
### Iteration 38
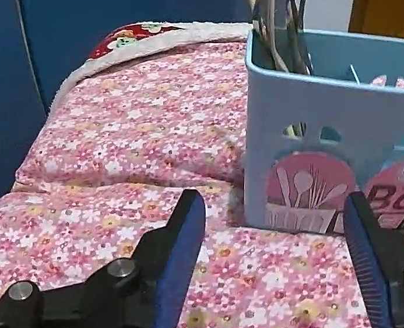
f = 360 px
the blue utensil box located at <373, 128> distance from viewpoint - 6.5 inches

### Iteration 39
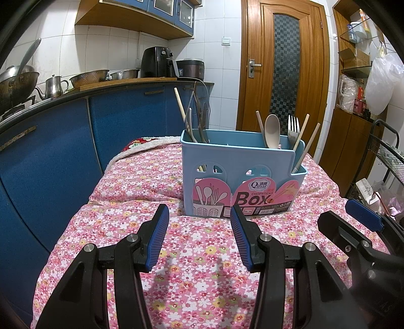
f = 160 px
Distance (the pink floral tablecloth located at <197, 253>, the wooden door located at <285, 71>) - 59.6 inches
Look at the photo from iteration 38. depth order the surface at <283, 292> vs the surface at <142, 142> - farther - The surface at <142, 142>
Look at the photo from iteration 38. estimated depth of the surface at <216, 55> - 16.0 inches
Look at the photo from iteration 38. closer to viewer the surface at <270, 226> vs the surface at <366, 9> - The surface at <270, 226>
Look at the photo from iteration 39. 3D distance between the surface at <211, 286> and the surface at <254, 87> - 57.2 inches
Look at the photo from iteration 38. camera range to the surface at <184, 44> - 16.1 inches
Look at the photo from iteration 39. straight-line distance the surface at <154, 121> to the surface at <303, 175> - 29.0 inches
